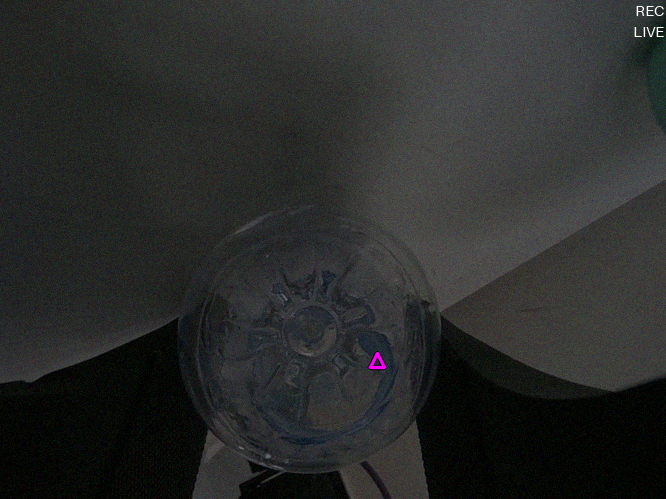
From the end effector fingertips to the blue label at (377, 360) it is 5.0 centimetres.
